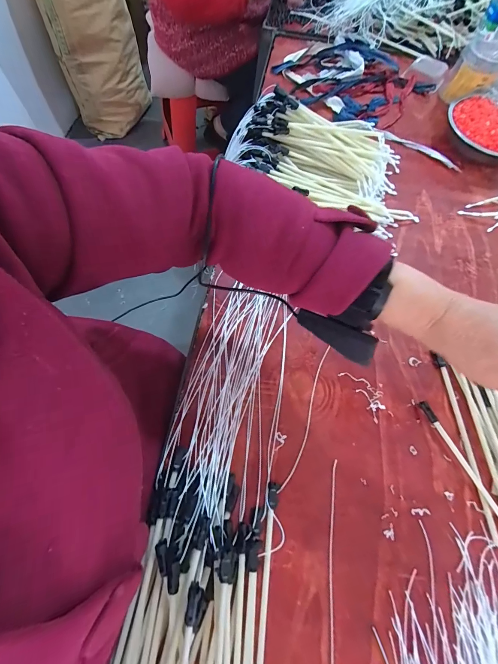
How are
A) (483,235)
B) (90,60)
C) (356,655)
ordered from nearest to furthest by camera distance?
(356,655) → (483,235) → (90,60)

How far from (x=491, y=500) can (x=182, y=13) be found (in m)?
1.080

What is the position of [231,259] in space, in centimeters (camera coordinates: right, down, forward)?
(-1.6, -6.7, 25.1)

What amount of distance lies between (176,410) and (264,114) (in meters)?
0.445

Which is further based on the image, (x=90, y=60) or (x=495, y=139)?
(x=90, y=60)

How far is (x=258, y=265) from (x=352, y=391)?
0.765 ft

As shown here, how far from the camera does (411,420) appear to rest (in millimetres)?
401

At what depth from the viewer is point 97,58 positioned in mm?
960

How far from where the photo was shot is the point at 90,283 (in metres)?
0.214

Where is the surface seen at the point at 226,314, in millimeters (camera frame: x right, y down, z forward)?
(-34, -31, 408)

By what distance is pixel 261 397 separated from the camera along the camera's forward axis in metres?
0.388

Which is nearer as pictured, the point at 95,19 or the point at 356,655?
the point at 356,655

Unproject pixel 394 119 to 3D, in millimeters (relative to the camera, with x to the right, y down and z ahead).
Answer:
(293, -437, 556)

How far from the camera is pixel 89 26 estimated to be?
87.3 cm

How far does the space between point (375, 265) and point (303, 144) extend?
32.9 centimetres

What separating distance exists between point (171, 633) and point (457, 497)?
1.034 feet

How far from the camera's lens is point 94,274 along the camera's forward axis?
0.205 metres

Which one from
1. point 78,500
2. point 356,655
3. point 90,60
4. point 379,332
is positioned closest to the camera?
point 78,500

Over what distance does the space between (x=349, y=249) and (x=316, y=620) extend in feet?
1.147

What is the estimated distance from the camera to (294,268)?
24.1 cm

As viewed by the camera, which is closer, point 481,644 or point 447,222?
point 481,644

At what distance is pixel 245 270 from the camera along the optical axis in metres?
0.257

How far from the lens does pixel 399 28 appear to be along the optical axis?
0.617m
